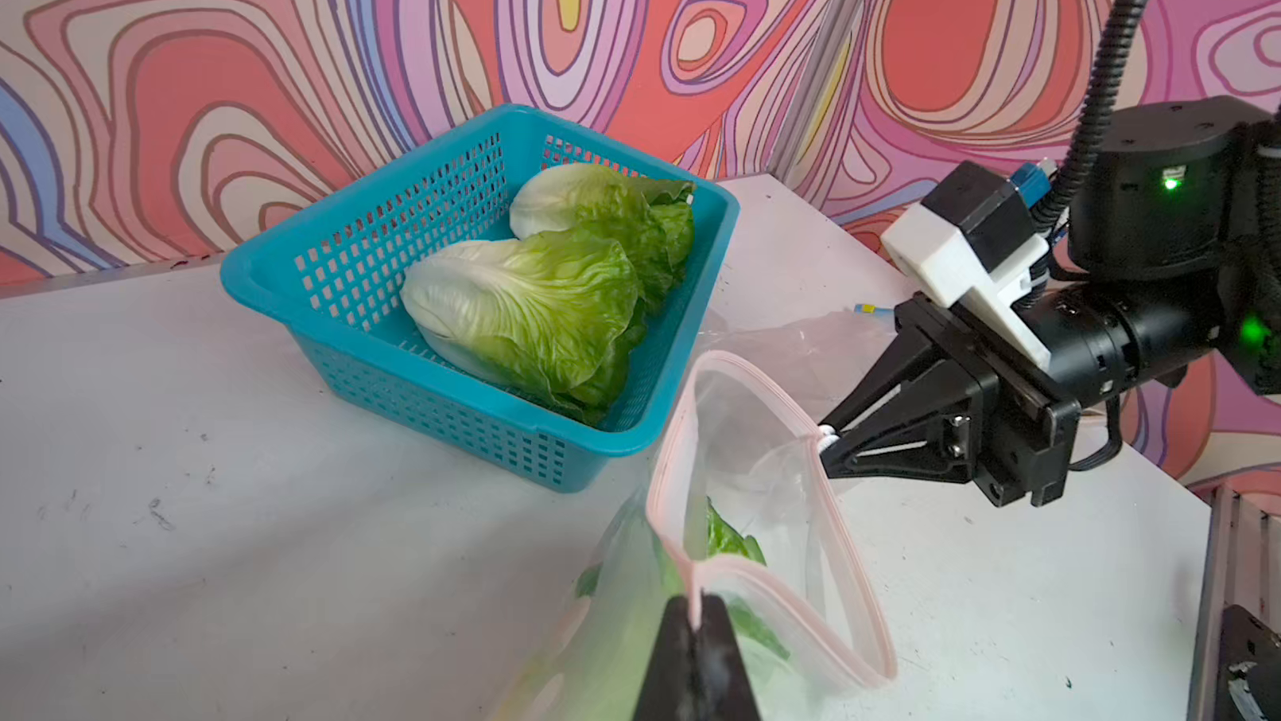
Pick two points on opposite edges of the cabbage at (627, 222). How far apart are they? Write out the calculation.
Real size ≈ 15.8 cm
Opposite edges: (541, 172), (686, 257)
Apparent size = √((686 − 541)² + (257 − 172)²) = 168 px
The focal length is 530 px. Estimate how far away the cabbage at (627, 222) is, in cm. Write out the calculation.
Depth = focal length × real size ÷ apparent size = 530 × 15.8 ÷ 168 = 49.8 cm
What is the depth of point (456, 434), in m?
0.356
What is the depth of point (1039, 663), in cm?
39.4
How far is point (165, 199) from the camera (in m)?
0.415
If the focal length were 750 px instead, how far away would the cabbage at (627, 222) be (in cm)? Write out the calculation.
Depth = focal length × real size ÷ apparent size = 750 × 15.8 ÷ 168 = 70.5 cm
